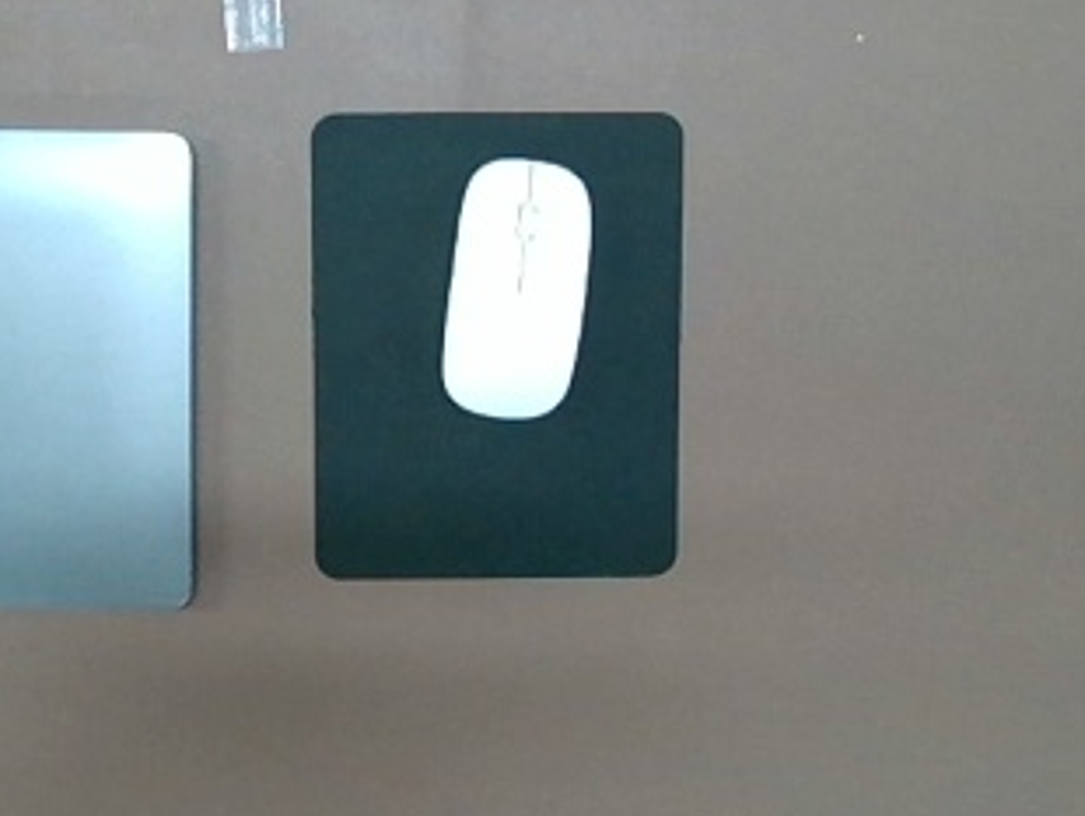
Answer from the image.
estimated width of the white mouse = 2 inches
the white mouse size along longest axis = 4 inches
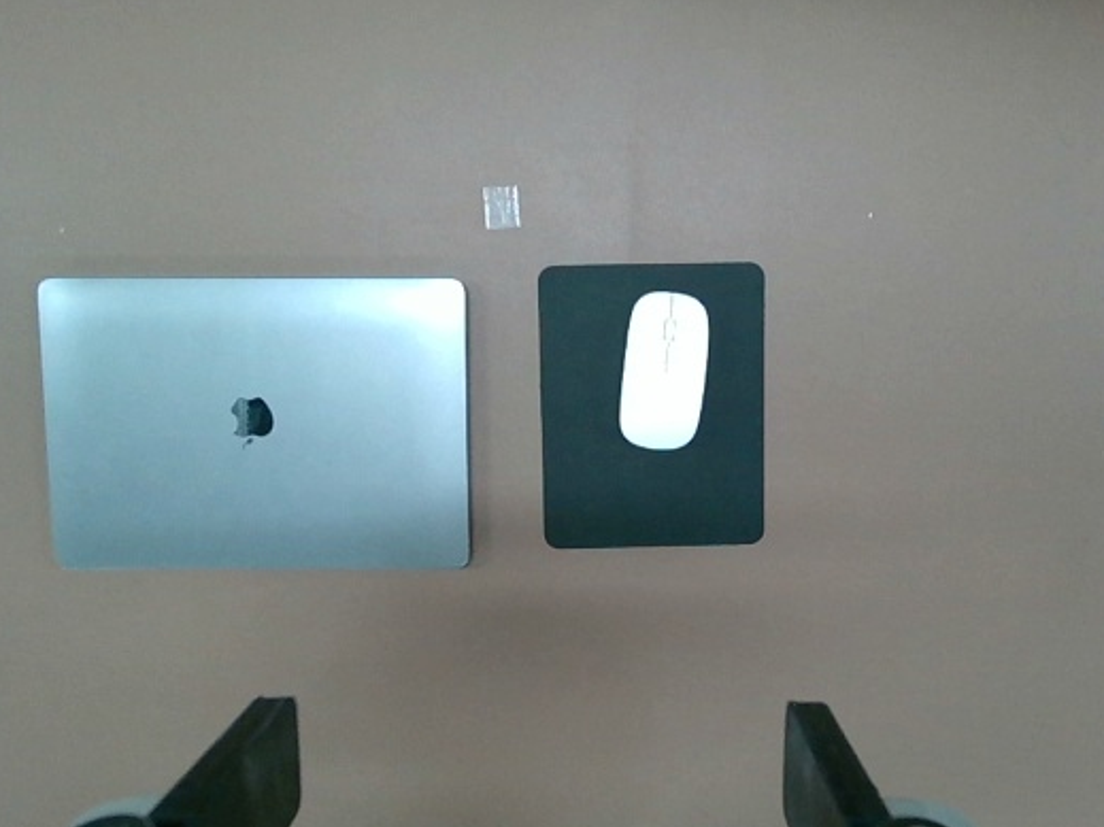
estimated width of the silver laptop = 8 inches
the silver laptop size along longest axis = 12 inches
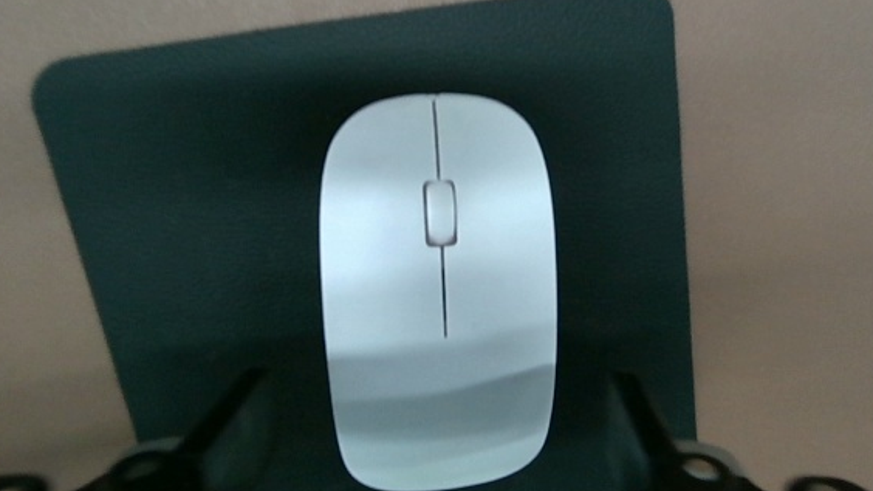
the mouse size along longest axis = 4 inches
